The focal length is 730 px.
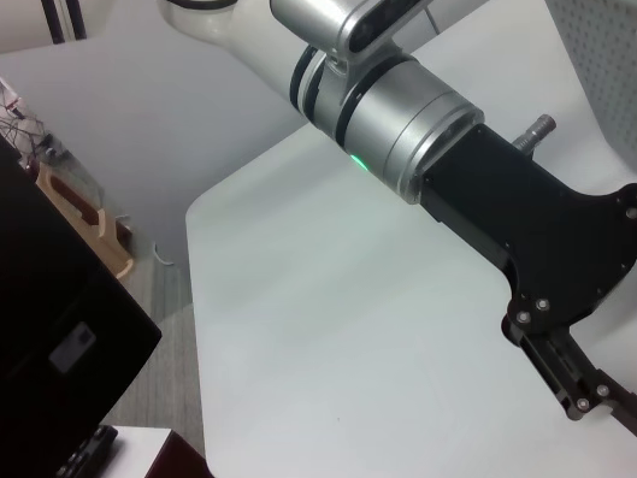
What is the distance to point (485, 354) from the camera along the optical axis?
1.340ft

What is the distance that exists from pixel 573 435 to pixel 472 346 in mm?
88

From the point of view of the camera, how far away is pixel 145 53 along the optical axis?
2.483 ft

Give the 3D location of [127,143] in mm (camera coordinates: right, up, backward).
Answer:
(-207, 103, -803)

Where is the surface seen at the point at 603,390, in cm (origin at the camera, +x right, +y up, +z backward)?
(12.1, -6.4, -30.6)

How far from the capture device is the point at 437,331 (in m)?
0.444

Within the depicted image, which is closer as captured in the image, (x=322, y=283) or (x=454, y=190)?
(x=454, y=190)

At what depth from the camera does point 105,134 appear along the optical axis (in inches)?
31.31

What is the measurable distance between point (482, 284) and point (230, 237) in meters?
0.301

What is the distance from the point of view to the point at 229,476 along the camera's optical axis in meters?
0.459

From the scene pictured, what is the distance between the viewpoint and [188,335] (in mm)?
2112

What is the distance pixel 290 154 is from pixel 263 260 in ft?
0.523

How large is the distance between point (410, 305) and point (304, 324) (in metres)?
0.088

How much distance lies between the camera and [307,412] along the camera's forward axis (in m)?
0.458

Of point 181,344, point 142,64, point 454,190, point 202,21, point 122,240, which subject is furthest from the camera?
point 122,240

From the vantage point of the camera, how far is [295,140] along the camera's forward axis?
764 millimetres

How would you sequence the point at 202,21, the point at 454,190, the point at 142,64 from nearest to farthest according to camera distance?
1. the point at 454,190
2. the point at 202,21
3. the point at 142,64

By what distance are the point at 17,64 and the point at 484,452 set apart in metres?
0.608

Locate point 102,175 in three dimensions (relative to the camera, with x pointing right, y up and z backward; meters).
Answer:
(-0.237, 0.070, -0.819)

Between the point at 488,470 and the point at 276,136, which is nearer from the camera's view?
the point at 488,470

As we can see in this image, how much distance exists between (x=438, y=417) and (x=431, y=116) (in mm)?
164

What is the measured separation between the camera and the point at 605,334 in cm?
37.4
